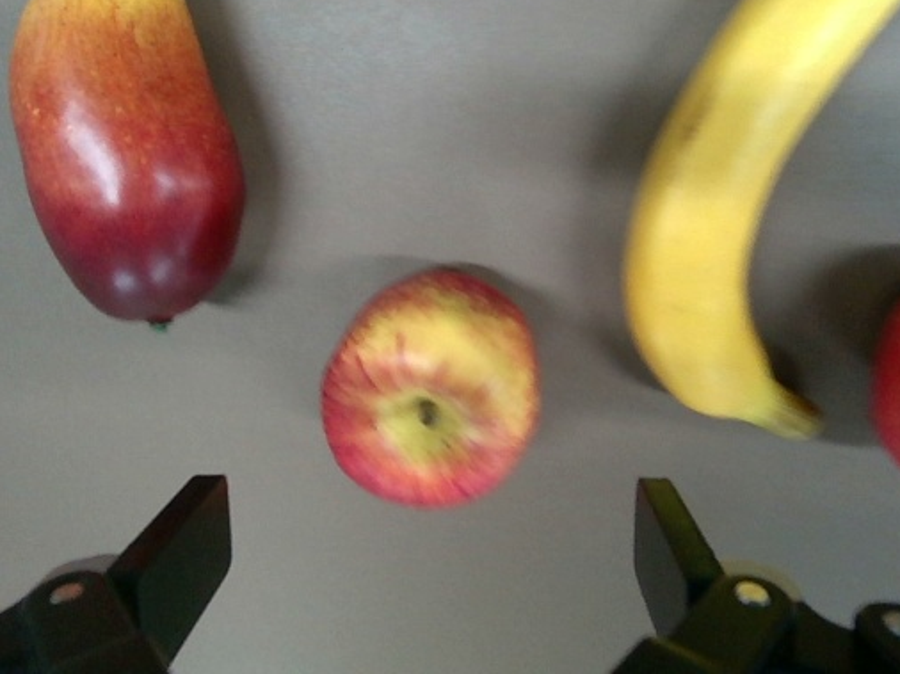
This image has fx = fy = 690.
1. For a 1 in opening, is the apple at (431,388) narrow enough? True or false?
false
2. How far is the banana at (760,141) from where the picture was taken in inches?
8.1 in
